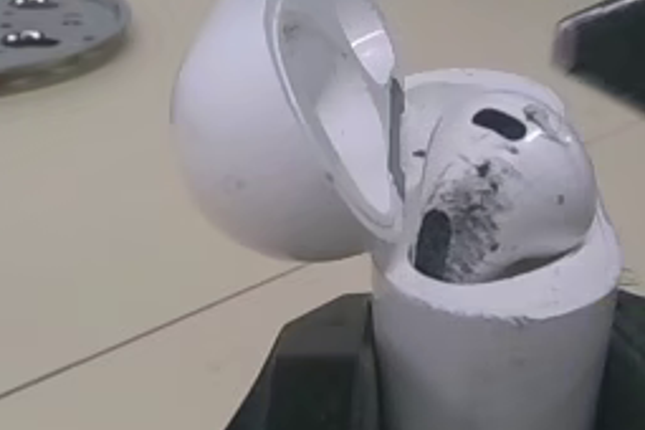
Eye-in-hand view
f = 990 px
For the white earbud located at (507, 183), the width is 1.4 centimetres.
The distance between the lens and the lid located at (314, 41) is 7.6 centimetres.
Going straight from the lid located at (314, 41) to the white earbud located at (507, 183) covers 1.8 centimetres.
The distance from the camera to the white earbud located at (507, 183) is 7.4 centimetres.
